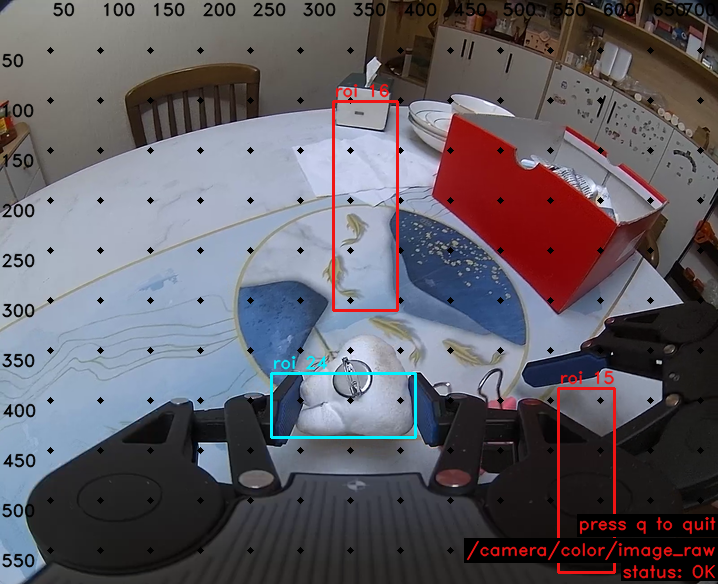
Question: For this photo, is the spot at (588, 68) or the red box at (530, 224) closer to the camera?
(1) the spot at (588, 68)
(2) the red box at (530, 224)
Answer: (2)

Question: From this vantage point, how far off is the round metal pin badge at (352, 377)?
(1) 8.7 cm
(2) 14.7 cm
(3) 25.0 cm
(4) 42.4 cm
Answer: (2)

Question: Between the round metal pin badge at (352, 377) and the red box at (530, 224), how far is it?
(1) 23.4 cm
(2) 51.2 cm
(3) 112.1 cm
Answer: (1)

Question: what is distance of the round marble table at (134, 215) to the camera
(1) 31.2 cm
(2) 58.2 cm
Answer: (1)

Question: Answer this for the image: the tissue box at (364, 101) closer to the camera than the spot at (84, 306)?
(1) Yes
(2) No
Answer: (2)

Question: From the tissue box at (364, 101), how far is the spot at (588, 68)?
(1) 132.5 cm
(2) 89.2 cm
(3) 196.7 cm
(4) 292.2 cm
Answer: (3)

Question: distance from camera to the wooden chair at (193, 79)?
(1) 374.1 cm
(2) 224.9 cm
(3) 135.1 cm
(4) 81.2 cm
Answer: (4)

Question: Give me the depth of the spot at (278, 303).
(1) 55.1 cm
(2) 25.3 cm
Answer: (2)

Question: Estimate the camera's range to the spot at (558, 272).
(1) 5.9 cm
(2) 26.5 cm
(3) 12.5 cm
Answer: (2)

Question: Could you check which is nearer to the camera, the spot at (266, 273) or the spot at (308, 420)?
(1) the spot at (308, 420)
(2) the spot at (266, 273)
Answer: (1)

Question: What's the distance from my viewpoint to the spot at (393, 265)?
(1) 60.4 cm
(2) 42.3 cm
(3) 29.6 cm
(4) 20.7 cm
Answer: (3)

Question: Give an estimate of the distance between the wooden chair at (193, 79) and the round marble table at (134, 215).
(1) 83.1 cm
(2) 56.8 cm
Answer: (1)

